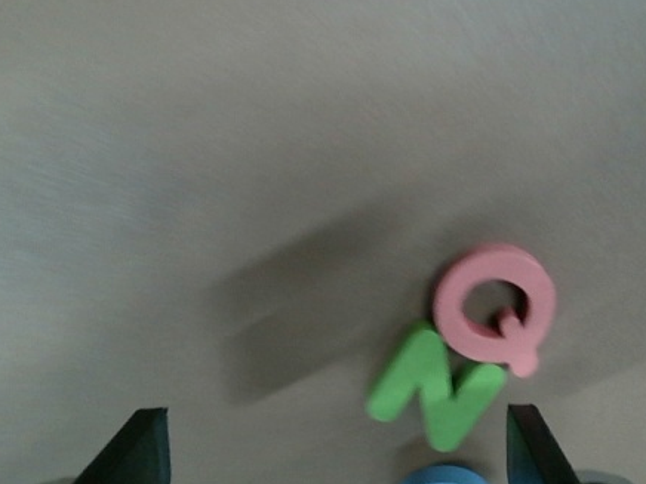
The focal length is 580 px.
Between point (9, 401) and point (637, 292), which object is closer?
point (637, 292)

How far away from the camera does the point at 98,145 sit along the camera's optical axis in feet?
0.52

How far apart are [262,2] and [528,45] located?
0.07 metres

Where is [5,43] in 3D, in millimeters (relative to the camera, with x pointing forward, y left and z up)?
(150, 81, 51)

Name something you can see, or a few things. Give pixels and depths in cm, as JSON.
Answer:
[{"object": "pink-red capital", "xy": [494, 301], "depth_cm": 16.3}]

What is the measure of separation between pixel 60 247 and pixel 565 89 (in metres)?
0.14

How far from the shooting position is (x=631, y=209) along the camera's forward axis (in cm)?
15.0

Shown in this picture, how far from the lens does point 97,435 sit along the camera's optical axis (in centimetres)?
18.7

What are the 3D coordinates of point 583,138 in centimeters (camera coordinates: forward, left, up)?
(14.5, -6.9, 2.7)

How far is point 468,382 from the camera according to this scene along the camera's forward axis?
0.543ft

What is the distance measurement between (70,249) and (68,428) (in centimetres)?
5.9

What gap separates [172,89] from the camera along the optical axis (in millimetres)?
151

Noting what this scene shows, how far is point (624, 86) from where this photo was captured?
0.457ft

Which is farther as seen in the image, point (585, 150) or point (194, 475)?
point (194, 475)

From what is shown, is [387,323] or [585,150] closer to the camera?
[585,150]

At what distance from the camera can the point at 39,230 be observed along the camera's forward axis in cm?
16.6

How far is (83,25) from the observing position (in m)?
0.15

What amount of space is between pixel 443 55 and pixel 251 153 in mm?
57
